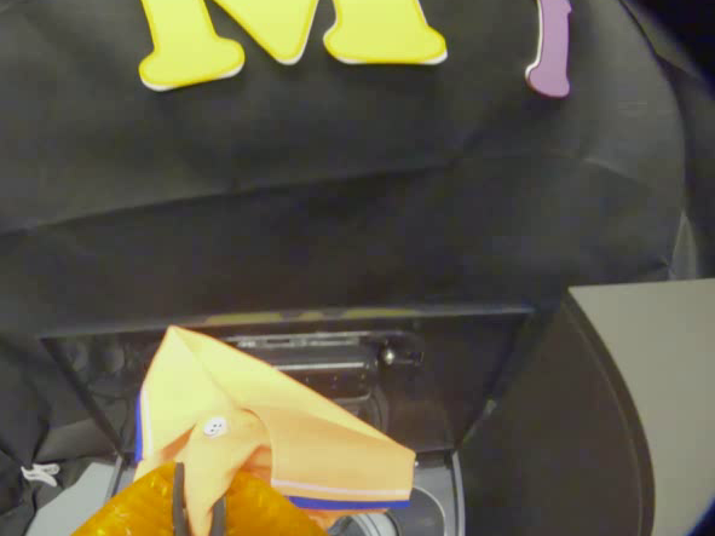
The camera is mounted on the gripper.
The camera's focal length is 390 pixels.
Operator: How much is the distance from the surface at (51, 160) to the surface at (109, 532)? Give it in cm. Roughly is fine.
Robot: ~50 centimetres
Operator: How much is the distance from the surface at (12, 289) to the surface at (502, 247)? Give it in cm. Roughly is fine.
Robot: ~87 centimetres
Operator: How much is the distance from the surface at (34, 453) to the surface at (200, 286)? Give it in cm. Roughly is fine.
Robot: ~87 centimetres
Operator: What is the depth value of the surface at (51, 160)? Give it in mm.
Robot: ~364 millimetres
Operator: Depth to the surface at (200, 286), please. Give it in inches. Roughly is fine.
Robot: ~22 inches
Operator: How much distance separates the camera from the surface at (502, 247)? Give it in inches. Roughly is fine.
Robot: ~27 inches
